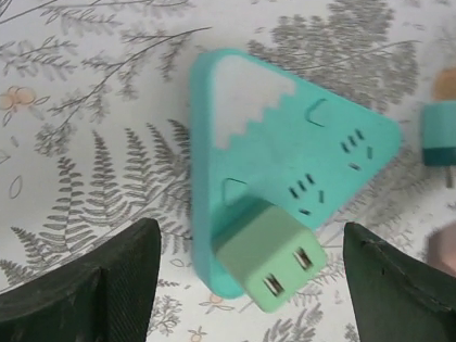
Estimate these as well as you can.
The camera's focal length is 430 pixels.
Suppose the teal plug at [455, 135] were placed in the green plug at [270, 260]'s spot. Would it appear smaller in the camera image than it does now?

No.

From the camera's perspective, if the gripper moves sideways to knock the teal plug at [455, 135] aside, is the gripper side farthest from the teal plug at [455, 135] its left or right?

Left.

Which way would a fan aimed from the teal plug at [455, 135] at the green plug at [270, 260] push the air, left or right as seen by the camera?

Left.

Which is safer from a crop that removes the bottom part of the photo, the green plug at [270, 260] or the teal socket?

The teal socket.

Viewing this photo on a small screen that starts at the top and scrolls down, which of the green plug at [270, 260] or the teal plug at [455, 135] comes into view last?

The green plug.

